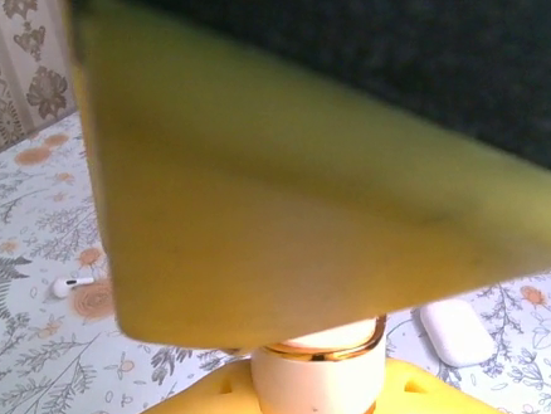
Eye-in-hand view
Distance of pixel (x=71, y=302) from the lens, in mm?
419
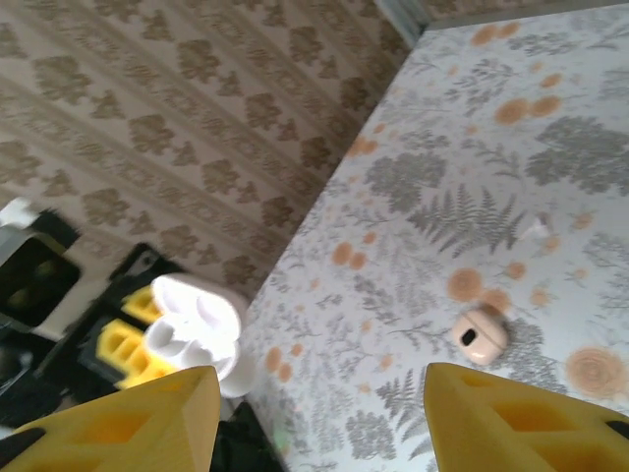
Distance of pixel (x=338, y=18) from the lens, in mm?
705
